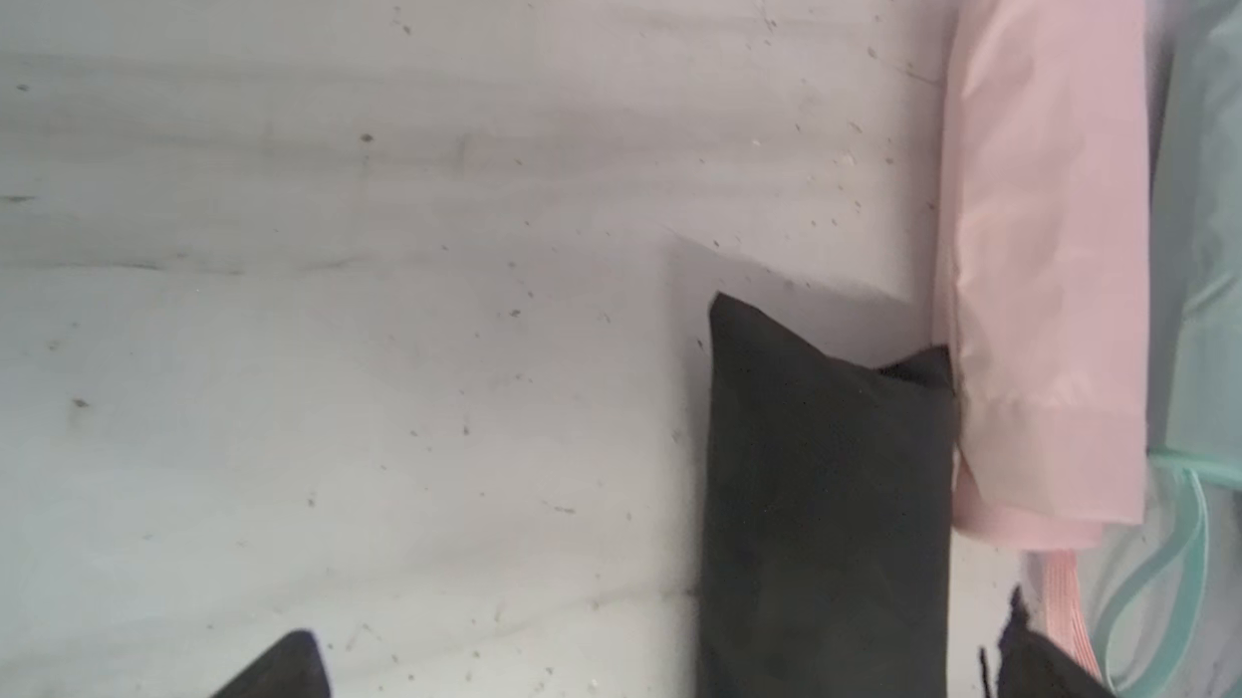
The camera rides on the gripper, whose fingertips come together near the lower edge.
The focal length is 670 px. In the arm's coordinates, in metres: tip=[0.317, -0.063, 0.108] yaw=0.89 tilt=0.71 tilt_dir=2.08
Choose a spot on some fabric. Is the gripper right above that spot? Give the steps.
Fabric: at (830, 439)
Where the gripper would land: (571, 556)
Error right in the picture ≈ 0.061 m
Error up in the picture ≈ 0.029 m
Picture right, in the arm's axes = (cos(yaw), sin(yaw)) = (cos(0.89), sin(0.89)) = (0.629, 0.777)
Picture up, in the arm's axes = (-sin(yaw), cos(yaw)) = (-0.777, 0.629)
Move = error right × picture right + error up × picture up = 0.061 × (0.629, 0.777) + 0.029 × (-0.777, 0.629) = (0.016, 0.066) m
New position = tip + move = (0.317, -0.063) + (0.016, 0.066) = (0.333, 0.003) m
Length of the move = √(0.016² + 0.066²) = 0.068 m
Lined up (within 0.02 m)? 0.068 ≥ 0.02, so no
